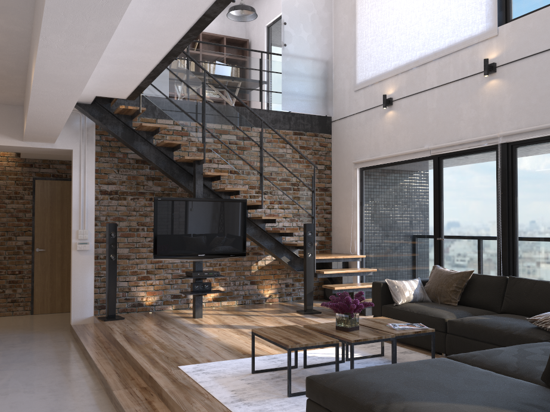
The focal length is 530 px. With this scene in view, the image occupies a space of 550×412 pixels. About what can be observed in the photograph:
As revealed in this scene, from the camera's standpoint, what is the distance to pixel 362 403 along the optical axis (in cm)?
244

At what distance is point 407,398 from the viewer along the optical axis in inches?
94.1

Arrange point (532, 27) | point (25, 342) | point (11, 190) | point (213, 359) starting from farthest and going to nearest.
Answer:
1. point (11, 190)
2. point (25, 342)
3. point (532, 27)
4. point (213, 359)

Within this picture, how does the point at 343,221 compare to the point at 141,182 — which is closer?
the point at 141,182

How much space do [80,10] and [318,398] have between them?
229cm

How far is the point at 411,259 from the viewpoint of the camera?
694 centimetres

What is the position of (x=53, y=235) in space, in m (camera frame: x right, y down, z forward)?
(-3.47, 0.46, 8.29)

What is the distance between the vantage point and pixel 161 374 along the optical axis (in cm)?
411

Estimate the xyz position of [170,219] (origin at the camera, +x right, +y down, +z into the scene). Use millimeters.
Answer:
(-1267, 170, 6389)

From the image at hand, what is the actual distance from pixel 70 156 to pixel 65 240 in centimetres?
136

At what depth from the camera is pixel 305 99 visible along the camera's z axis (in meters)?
8.34

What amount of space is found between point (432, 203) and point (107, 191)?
13.8ft

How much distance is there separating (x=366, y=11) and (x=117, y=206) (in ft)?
14.9

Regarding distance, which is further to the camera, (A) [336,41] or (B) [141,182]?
(A) [336,41]

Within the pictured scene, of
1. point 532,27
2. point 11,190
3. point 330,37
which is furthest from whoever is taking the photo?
point 330,37

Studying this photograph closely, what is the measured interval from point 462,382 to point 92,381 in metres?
3.27

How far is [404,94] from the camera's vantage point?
7033mm

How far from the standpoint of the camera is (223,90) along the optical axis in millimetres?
7896

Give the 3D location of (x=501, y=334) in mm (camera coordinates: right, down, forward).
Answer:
(1764, 1007, 4116)

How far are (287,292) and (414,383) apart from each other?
5572mm

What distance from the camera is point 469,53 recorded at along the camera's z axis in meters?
6.05

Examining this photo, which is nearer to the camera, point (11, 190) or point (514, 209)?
point (514, 209)

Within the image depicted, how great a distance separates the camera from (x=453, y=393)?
8.08ft
